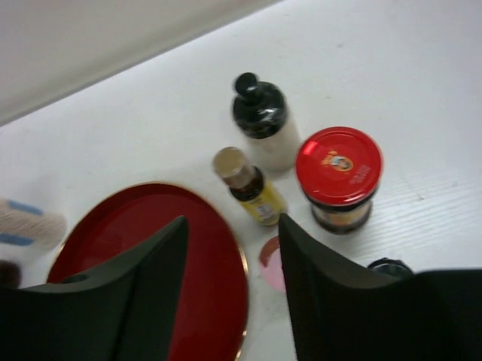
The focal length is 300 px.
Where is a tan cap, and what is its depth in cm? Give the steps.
Pixel: (231, 165)
Edges: (219, 151), (248, 183)
Size in pixels = sqrt((248 - 219)^2 + (183 - 151)^2) = 43 px
Real size: about 3.6 cm
Distance = focal length * real size / size in pixels = 300 * 3.6 / 43 = 25.1 cm
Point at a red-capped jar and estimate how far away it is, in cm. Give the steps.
Pixel: (339, 161)
Edges: (296, 166), (376, 190)
Size in pixels = sqrt((376 - 296)^2 + (190 - 166)^2) = 84 px
Real size: about 6.2 cm
Distance = focal length * real size / size in pixels = 300 * 6.2 / 84 = 22.1 cm
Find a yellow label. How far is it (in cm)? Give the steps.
Pixel: (266, 207)
Edges: (253, 216), (279, 193)
Size in pixels = sqrt((279 - 253)^2 + (216 - 193)^2) = 35 px
Real size: about 3.7 cm
Distance = focal length * real size / size in pixels = 300 * 3.7 / 35 = 31.7 cm
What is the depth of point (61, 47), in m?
0.54
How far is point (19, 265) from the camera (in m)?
0.47
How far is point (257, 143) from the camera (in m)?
0.32
